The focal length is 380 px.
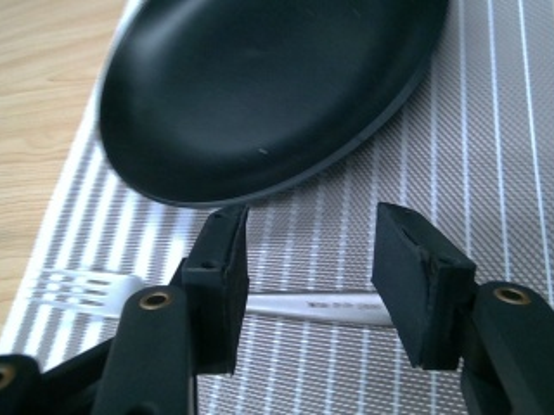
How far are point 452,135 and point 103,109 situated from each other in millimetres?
203

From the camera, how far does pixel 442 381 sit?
13.4 cm

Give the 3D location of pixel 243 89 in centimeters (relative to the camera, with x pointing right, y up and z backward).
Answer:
(-1.9, 6.9, -21.9)

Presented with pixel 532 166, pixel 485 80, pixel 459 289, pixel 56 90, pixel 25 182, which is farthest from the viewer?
pixel 56 90

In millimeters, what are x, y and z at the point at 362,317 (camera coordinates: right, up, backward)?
(35, -44, -151)

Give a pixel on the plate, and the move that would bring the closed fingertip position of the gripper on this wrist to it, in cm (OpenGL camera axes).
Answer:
[262,85], offset (-1.8, 7.6, -10.1)

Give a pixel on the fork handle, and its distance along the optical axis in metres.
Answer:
(314,305), 0.161 metres

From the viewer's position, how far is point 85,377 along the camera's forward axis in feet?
0.210

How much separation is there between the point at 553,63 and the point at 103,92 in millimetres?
247

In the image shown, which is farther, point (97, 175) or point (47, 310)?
point (97, 175)

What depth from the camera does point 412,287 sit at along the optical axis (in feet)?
0.257

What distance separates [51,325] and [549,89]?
0.284 metres

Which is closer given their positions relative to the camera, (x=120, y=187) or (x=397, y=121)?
(x=397, y=121)

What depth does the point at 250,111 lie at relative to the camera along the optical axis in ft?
0.688

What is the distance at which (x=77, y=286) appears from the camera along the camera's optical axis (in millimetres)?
225

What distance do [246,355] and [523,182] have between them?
13.6 cm

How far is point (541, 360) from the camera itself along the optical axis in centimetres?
5.3

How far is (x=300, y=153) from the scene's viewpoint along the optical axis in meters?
0.179

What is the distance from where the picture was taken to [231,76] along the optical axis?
227 millimetres
